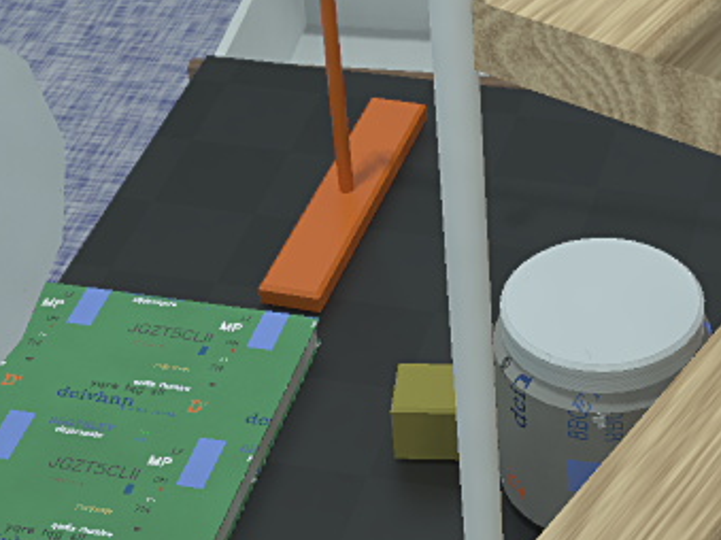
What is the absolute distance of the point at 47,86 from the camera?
7.216ft

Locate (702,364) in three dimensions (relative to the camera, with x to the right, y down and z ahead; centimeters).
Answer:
(10.1, 2.8, 57.8)

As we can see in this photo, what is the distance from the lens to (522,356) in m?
0.754

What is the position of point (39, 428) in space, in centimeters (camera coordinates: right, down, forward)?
(-13.5, 6.7, 85.7)

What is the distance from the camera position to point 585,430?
0.752 m

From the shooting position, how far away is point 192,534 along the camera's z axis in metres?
0.802

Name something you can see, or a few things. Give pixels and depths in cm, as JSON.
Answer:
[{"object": "cube", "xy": [424, 413], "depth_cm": 82.3}, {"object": "book", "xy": [98, 477], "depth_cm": 83.1}, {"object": "jar", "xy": [585, 360], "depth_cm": 73.9}]

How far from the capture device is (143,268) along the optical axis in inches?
37.70

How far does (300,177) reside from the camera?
100.5 centimetres

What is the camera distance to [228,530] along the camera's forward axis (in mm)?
819

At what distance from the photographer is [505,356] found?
770 mm
